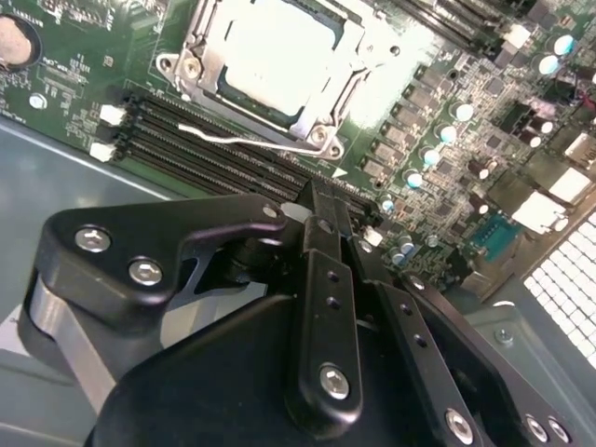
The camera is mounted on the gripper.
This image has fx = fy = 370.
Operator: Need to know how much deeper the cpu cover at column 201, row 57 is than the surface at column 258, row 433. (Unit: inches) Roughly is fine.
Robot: 4
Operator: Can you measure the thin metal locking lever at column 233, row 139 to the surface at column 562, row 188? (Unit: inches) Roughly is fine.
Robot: 7
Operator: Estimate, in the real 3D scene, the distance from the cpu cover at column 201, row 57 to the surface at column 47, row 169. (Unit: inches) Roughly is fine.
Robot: 4
